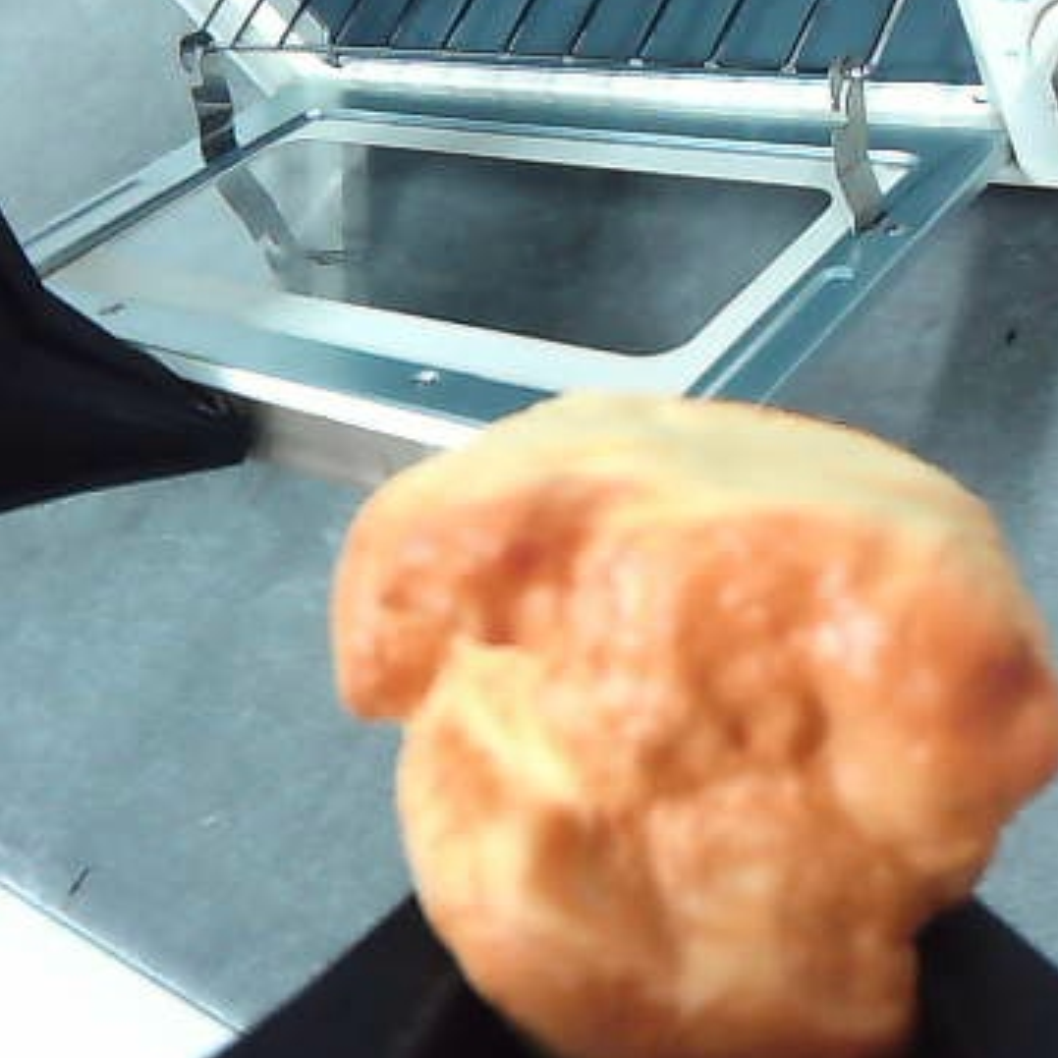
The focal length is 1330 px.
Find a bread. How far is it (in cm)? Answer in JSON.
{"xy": [711, 658], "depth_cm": 7.9}
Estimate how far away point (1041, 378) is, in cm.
36.4
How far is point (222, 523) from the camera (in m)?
0.474
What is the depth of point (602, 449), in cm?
9.3
